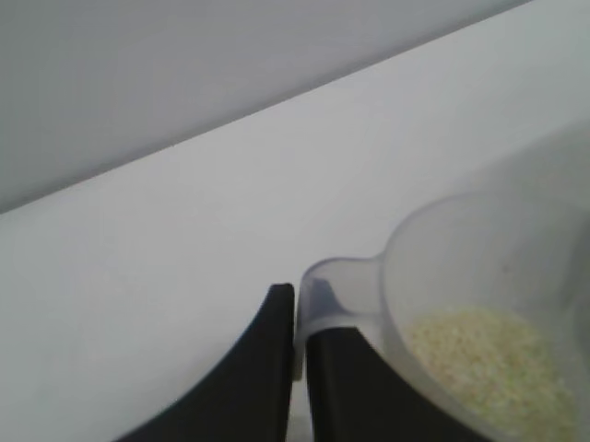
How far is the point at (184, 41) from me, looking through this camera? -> That's 13.2 inches.
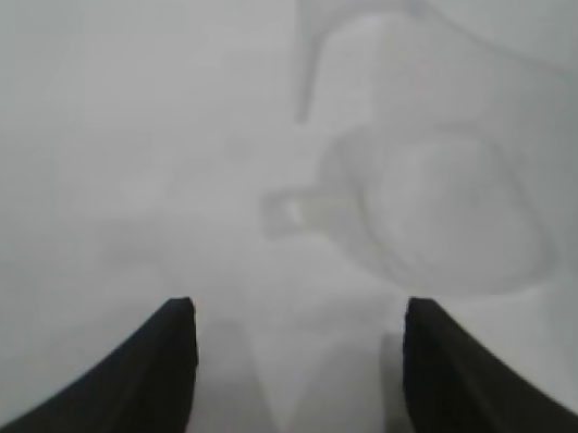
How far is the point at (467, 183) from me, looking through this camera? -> That's 6.8 inches.
